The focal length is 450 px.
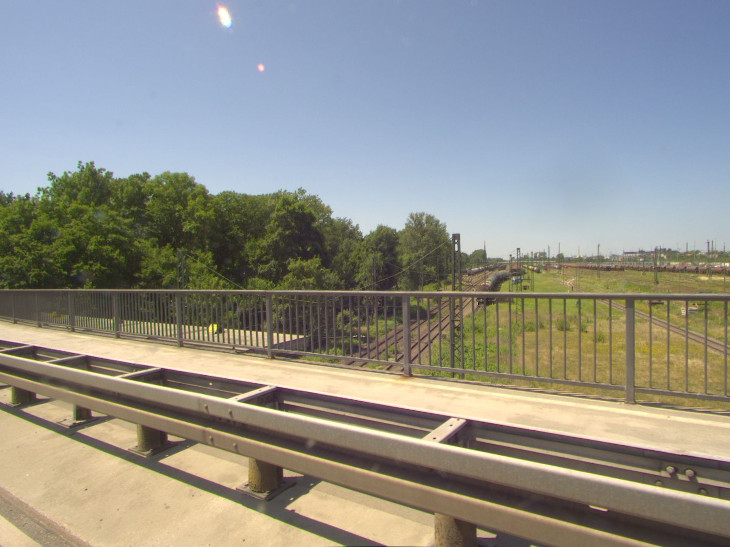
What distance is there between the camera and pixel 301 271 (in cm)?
5441

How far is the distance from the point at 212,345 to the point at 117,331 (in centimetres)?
281

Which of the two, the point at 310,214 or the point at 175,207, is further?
the point at 310,214

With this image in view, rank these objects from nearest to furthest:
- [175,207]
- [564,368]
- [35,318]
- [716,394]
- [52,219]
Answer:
[35,318], [716,394], [564,368], [52,219], [175,207]

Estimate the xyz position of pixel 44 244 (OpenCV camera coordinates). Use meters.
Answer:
(-30.19, -2.65, 43.11)

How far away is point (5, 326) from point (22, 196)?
52.2m

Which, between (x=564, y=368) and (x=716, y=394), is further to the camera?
(x=564, y=368)

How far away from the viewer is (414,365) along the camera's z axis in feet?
133

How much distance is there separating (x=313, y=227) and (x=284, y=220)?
19.0 feet

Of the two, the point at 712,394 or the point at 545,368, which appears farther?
the point at 545,368

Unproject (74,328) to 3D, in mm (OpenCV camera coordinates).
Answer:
(-7014, 1297, 11003)

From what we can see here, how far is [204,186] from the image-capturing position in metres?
68.4

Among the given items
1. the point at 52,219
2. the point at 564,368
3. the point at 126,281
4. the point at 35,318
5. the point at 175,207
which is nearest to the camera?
the point at 35,318

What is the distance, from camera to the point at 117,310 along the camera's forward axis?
9474mm

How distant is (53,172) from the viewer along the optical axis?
6229 centimetres

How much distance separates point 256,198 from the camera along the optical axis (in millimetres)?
74912

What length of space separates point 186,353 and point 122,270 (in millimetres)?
52737

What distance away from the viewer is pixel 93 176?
63158 mm

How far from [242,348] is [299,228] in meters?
64.2

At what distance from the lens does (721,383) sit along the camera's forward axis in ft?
109

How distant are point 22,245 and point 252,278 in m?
27.0

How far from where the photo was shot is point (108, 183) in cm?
6265

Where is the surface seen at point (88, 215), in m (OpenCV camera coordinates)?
(-30.52, -6.14, 50.56)
